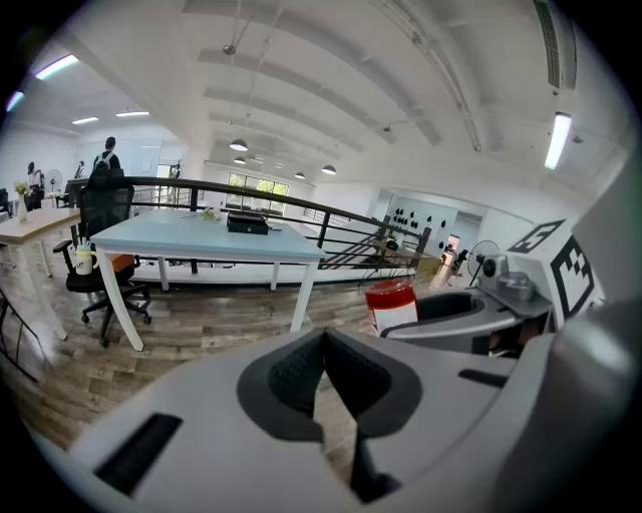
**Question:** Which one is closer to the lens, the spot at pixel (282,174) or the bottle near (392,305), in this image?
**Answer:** The bottle near (392,305).

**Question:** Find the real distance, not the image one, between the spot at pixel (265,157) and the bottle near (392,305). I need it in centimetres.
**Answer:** 732.9 centimetres.

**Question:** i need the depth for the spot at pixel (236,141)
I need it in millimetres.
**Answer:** 3239 millimetres.

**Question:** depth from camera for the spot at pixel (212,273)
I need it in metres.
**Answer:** 1.430 metres.

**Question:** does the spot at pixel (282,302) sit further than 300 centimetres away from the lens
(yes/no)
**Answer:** No.

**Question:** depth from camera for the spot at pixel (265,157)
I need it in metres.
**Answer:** 5.577 metres.

